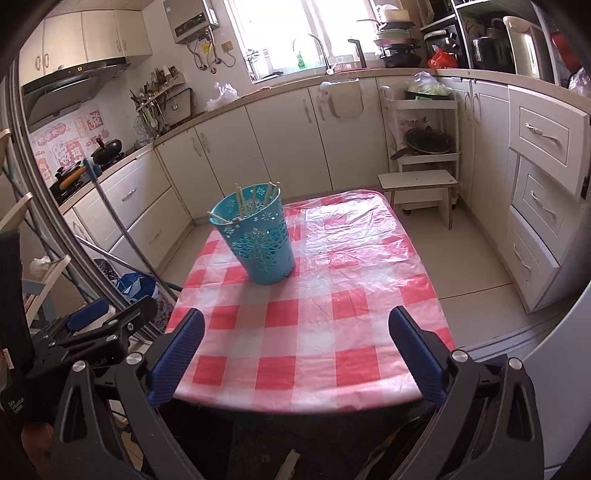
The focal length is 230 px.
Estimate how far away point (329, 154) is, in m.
1.251
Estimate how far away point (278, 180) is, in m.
1.414
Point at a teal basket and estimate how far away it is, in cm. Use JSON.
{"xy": [257, 239], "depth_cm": 36.0}
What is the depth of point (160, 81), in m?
1.282
